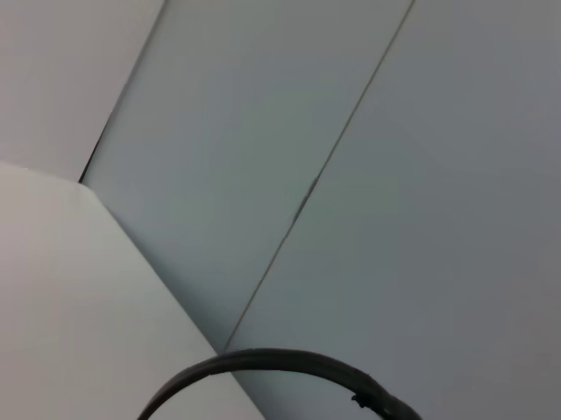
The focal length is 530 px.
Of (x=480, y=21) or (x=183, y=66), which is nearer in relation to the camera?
(x=480, y=21)

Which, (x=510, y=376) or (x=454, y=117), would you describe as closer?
(x=510, y=376)

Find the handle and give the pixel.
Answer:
(280, 363)

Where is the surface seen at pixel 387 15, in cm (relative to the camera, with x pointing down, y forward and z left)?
(-18.9, 51.5, -9.7)

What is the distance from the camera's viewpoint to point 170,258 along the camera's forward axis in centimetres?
65.2

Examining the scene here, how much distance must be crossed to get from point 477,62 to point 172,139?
39.2 cm

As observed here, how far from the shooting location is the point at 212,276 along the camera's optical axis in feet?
1.973

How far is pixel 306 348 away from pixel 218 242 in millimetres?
168

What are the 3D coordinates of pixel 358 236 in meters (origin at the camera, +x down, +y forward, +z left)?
(0.024, 0.491, -0.066)

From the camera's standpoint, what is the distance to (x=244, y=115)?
615 mm

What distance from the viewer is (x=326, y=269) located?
50.7cm

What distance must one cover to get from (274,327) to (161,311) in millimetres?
120

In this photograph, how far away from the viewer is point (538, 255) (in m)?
0.386

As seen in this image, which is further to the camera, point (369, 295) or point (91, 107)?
point (91, 107)

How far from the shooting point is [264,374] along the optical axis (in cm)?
52.7

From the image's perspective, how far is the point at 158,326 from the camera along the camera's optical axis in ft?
1.697

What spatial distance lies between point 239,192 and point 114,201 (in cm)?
24.0

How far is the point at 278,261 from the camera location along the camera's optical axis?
0.546 m
